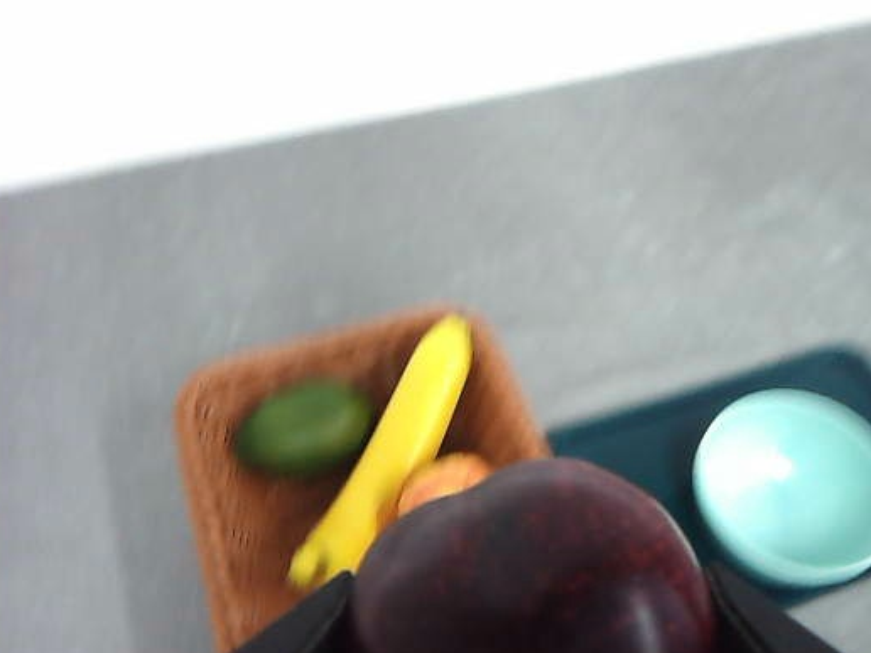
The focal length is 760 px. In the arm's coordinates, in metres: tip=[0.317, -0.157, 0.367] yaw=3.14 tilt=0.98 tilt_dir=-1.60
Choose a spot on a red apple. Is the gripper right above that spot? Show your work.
Red apple: pixel (530, 633)
Going straight down, the gripper lands at: (540, 590)
Gap right in the image ~ -0.003 m
Gap up in the image ~ -0.015 m
Image right, in the arm's axes = (cos(yaw), sin(yaw)) = (cos(3.14), sin(3.14)) = (-1.000, 0.002)
Image up, in the arm's axes = (-sin(yaw), cos(yaw)) = (-0.002, -1.000)
Move = gap right * image right + gap up * image up = -0.003 * (-1.000, 0.002) + (-0.015) * (-0.002, -1.000) = (0.003, 0.015) m
New position = tip + move = (0.317, -0.157) + (0.003, 0.015) = (0.320, -0.142) m
Length of the move = sqrt(0.003**2 + 0.015**2) = 0.015 m
Lined up (within 0.02 m)? 0.015 < 0.02, so yes
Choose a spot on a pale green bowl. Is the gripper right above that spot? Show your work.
Pale green bowl: pixel (800, 496)
Going straight down, the gripper lands at: (540, 590)
Gap right in the image ~ 0.190 m
Gap up in the image ~ 0.201 m
Image right, in the arm's axes = (cos(yaw), sin(yaw)) = (cos(3.14), sin(3.14)) = (-1.000, 0.002)
Image up, in the arm's axes = (-sin(yaw), cos(yaw)) = (-0.002, -1.000)
Move = gap right * image right + gap up * image up = 0.190 * (-1.000, 0.002) + 0.201 * (-0.002, -1.000) = (-0.190, -0.201) m
New position = tip + move = (0.317, -0.157) + (-0.190, -0.201) = (0.127, -0.358) m
Length of the move = sqrt((-0.190)**2 + (-0.201)**2) = 0.277 m
Lined up (within 0.02 m)? 0.277 >= 0.02, so no
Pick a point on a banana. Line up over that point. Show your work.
Banana: pixel (414, 422)
Going straight down, the gripper lands at: (540, 590)
Gap right in the image ~ -0.061 m
Gap up in the image ~ 0.209 m
Image right, in the arm's axes = (cos(yaw), sin(yaw)) = (cos(3.14), sin(3.14)) = (-1.000, 0.002)
Image up, in the arm's axes = (-sin(yaw), cos(yaw)) = (-0.002, -1.000)
Move = gap right * image right + gap up * image up = -0.061 * (-1.000, 0.002) + 0.209 * (-0.002, -1.000) = (0.061, -0.209) m
New position = tip + move = (0.317, -0.157) + (0.061, -0.209) = (0.378, -0.366) m
Length of the move = sqrt(0.061**2 + (-0.209)**2) = 0.218 m
Already lined up (within 0.02 m)? 0.218 >= 0.02, so no
